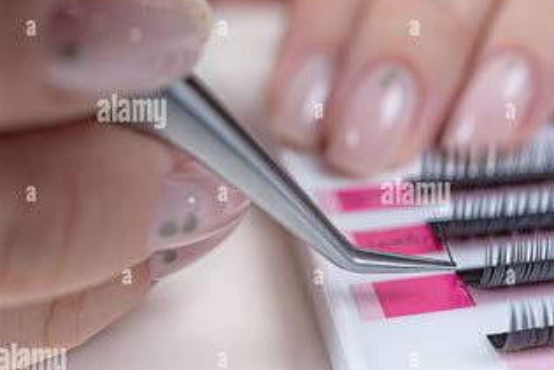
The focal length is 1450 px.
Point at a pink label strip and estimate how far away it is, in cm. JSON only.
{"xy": [411, 297], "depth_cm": 15.7}
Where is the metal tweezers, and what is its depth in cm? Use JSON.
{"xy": [267, 177], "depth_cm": 14.2}
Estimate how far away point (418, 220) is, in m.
0.172
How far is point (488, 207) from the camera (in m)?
0.172
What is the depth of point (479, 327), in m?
0.153
